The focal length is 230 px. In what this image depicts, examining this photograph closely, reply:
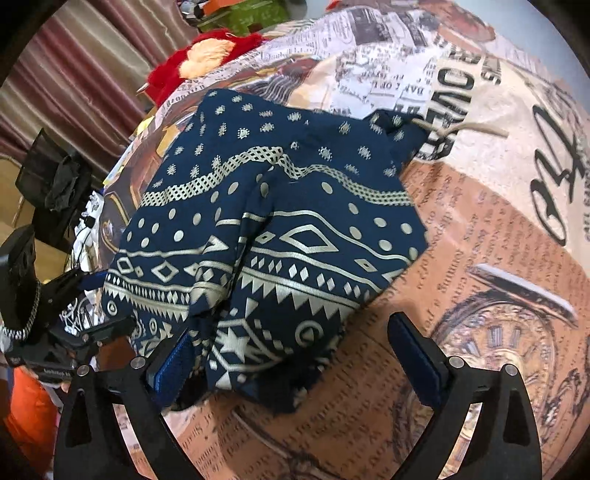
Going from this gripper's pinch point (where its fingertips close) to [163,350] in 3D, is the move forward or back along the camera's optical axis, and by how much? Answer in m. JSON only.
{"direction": "back", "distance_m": 0.058}

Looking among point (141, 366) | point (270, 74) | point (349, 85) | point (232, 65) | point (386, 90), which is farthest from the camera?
point (232, 65)

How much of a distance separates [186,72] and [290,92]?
0.286 m

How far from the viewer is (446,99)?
0.445 ft

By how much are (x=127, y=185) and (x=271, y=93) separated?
207 mm

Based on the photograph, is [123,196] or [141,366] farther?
[123,196]

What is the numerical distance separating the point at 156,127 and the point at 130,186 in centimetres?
8.1

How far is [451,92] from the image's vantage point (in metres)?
0.132

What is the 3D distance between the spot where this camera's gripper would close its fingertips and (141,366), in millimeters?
91

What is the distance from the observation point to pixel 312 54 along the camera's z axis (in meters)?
0.247

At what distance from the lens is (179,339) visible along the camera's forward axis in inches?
3.06

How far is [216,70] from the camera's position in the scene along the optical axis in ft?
0.914

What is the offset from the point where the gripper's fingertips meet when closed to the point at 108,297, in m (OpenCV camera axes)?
(-0.152, 0.002, 0.001)

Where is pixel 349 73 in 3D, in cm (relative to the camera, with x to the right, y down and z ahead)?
(6.0, -20.1, 19.7)

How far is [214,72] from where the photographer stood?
272 mm

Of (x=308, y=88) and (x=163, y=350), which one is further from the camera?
(x=308, y=88)

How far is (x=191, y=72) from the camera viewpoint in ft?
1.023

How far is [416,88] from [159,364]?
270mm

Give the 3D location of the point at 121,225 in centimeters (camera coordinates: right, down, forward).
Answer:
(-20.1, -2.7, 20.2)

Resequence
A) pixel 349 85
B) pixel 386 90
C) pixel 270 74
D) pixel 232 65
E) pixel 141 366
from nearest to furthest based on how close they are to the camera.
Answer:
pixel 141 366 < pixel 386 90 < pixel 349 85 < pixel 270 74 < pixel 232 65

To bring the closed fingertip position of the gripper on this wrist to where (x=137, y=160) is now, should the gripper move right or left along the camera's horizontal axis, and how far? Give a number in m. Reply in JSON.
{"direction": "left", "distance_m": 0.194}

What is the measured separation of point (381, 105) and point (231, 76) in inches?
8.65

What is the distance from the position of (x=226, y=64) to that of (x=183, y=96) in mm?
136

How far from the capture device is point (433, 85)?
5.58 inches

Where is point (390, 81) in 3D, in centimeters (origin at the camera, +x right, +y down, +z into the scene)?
(9.5, -17.1, 17.0)

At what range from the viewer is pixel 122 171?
0.701 ft

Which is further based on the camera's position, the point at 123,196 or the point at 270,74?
the point at 270,74
